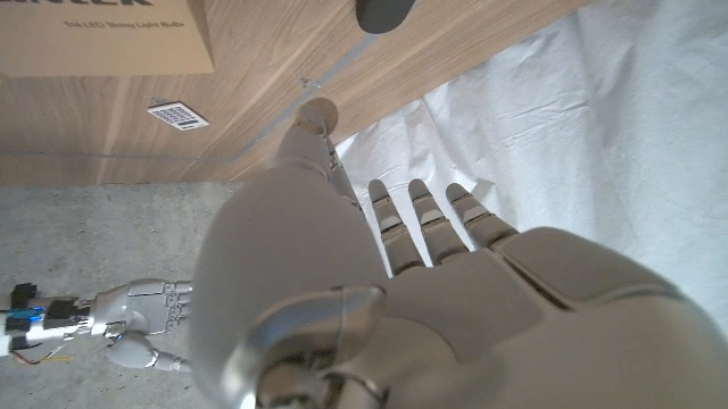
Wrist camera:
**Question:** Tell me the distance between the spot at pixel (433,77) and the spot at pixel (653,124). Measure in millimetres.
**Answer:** around 364 millimetres

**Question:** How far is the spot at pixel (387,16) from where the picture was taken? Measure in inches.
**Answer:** around 12.0 inches

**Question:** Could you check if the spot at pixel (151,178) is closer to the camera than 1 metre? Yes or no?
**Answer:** yes

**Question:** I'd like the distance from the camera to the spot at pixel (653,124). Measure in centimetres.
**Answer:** around 38.6 centimetres

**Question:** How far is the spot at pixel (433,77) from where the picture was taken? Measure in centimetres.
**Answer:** around 54.4 centimetres

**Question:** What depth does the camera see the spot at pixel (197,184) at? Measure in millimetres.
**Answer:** around 863 millimetres

